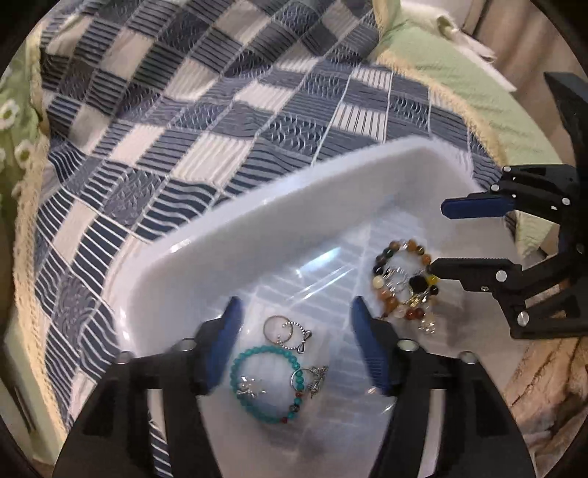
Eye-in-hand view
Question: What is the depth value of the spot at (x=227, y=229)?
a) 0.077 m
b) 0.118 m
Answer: b

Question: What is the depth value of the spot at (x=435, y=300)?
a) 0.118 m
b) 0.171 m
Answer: b

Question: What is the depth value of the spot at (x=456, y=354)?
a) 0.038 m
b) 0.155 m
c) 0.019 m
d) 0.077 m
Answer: b

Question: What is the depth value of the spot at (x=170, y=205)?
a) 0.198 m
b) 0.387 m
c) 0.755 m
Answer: a

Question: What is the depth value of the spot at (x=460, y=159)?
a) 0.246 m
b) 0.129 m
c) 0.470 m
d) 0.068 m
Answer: a

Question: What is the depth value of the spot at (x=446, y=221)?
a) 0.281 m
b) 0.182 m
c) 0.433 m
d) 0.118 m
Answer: b

